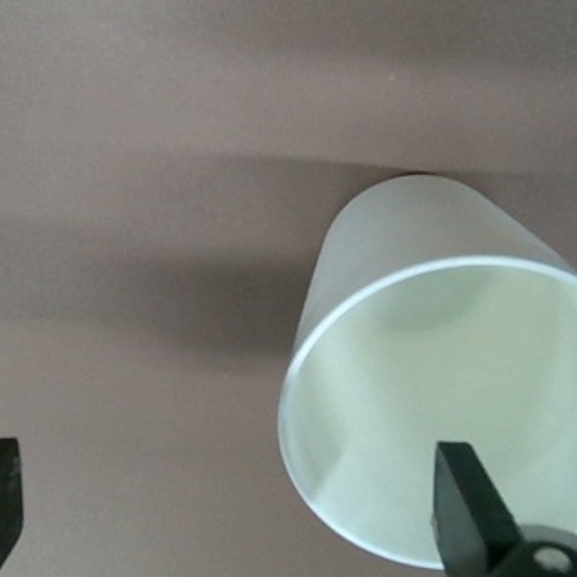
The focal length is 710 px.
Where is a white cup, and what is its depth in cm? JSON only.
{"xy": [539, 377], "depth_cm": 18.3}
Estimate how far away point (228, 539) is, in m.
0.263
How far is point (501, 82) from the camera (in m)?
0.198
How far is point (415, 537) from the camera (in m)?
0.158
